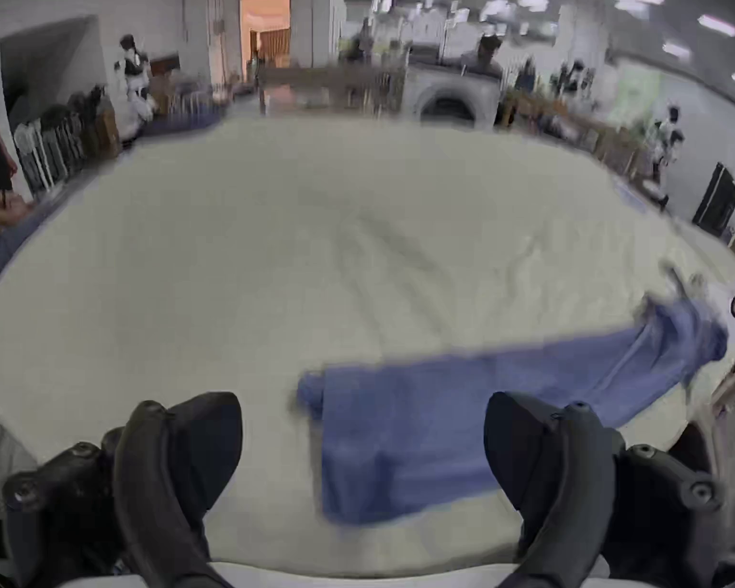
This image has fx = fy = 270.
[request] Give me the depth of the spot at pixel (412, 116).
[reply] I'd estimate 134.1 centimeters.
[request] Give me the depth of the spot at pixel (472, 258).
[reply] I'd estimate 36.3 centimeters.
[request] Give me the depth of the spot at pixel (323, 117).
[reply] I'd estimate 84.6 centimeters.
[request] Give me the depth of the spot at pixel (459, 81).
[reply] I'd estimate 115.1 centimeters.
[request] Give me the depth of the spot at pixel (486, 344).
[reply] I'd estimate 27.7 centimeters.
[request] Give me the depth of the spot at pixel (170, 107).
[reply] I'd estimate 283.1 centimeters.
